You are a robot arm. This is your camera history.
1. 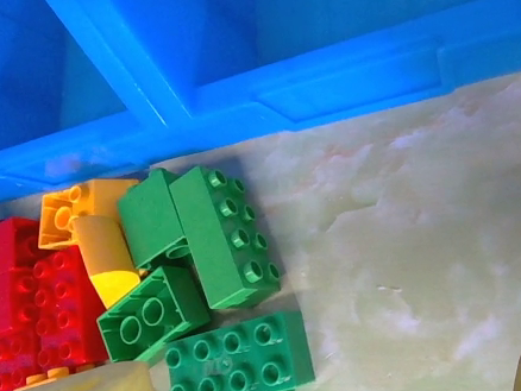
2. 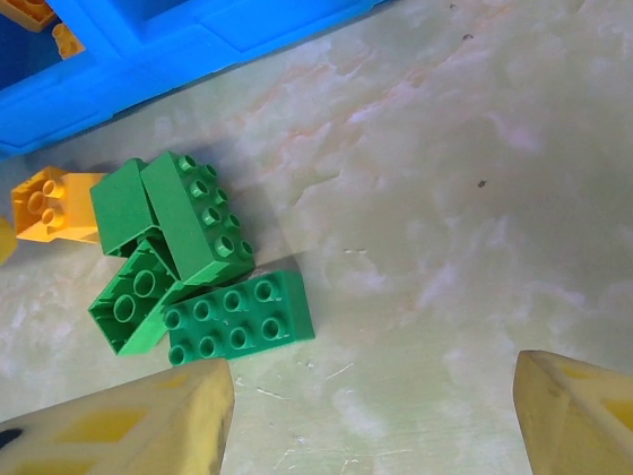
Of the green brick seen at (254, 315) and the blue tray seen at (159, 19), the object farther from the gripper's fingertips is the blue tray.
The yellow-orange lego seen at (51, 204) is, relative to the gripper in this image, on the left.
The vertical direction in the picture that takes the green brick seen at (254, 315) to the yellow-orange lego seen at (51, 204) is up.
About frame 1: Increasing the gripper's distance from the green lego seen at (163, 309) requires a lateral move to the right.
